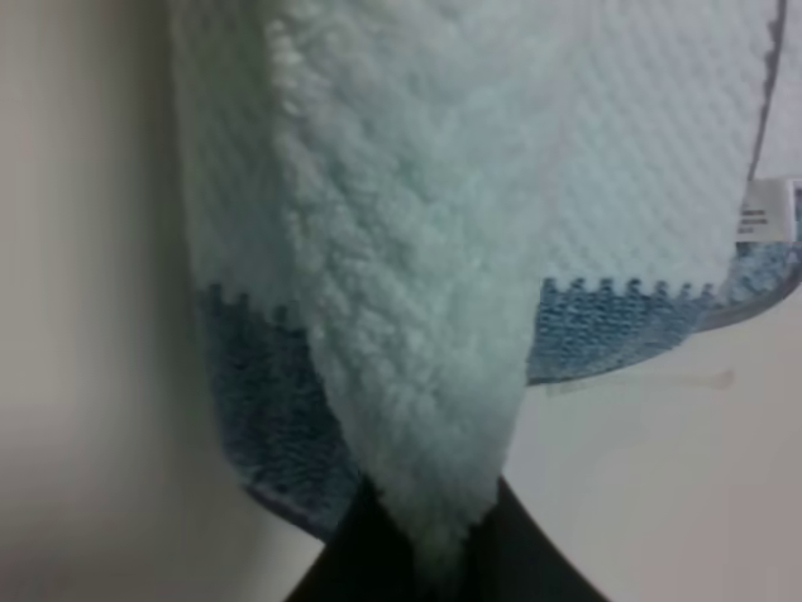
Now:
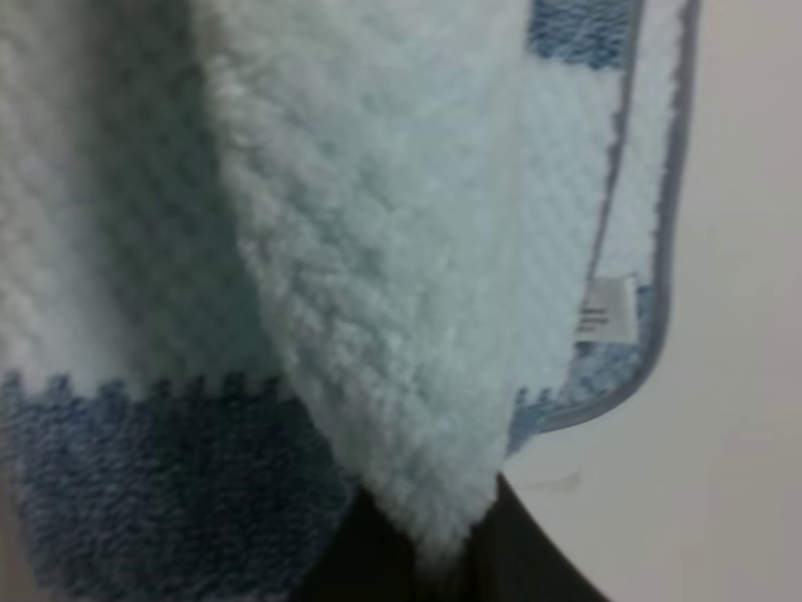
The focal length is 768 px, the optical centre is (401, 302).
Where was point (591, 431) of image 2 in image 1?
[745, 333]
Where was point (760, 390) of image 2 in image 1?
out of view
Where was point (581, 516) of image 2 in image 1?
[733, 415]
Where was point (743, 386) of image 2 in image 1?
out of view
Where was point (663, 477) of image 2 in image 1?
out of view
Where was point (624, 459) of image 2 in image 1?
[777, 362]
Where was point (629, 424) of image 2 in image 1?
[783, 328]
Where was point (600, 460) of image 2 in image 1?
[753, 362]
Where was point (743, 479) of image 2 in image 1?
out of view
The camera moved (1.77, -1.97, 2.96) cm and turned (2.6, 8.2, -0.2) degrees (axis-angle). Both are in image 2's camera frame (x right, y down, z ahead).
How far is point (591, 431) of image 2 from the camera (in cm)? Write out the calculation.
In image 1: (745, 333)
Lens distortion: small
With the camera's turn undone = (745, 333) rotated by (-2.6, -8.2, 0.2) degrees = (621, 367)
Parallax in y = 367 - 431 = -64 px
Pixels from centre = 367 - 302 = 65 px
Depth = (focal length × move down - pixels from centre × move ahead) / parallax = (768 × (-1.97) - 65 × 2.96) / (-64) = (-1512.96 - 192.4) / (-64) = -1705.36 / (-64) = 26.6 cm
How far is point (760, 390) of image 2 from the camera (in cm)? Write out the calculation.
In image 1: out of view, so can't triangulate
Depth ≈ 29.9 cm
